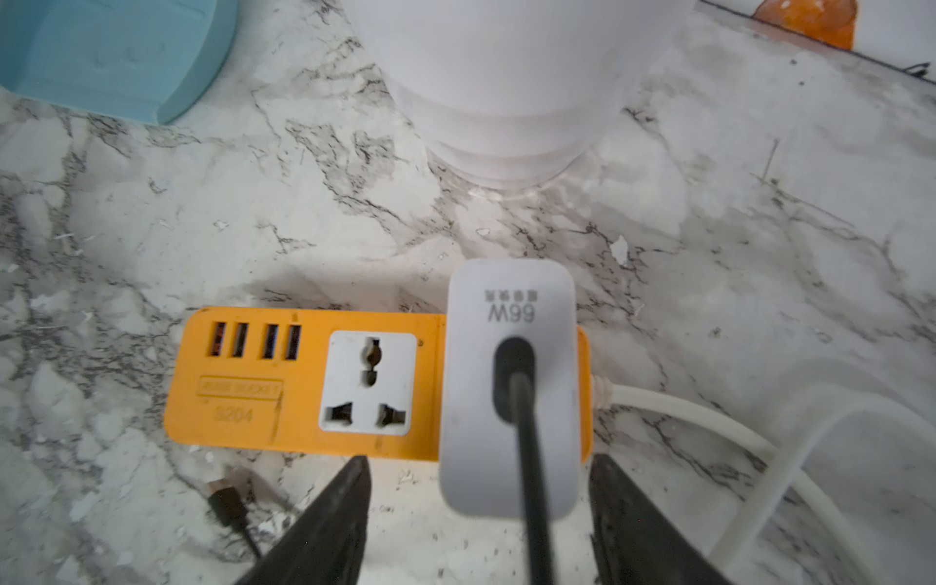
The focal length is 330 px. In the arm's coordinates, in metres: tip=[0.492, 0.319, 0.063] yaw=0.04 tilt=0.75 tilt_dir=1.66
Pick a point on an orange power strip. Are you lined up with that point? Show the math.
Orange power strip: at (304, 380)
Going straight down, the gripper lands at: (477, 450)
Error right in the image ≈ -0.063 m
Error up in the image ≈ 0.026 m
Image right, in the arm's axes = (cos(yaw), sin(yaw)) = (cos(0.04), sin(0.04)) = (0.999, 0.040)
Image up, in the arm's axes = (-sin(yaw), cos(yaw)) = (-0.040, 0.999)
Move = error right · image right + error up · image up = -0.063 · (0.999, 0.040) + 0.026 · (-0.040, 0.999) = (-0.064, 0.023) m
Goal = tip + move = (0.492, 0.319) + (-0.064, 0.023) = (0.428, 0.342) m
Length of the move = √((-0.064)² + 0.023²) = 0.068 m
Lined up (within 0.02 m)? 0.068 ≥ 0.02, so no
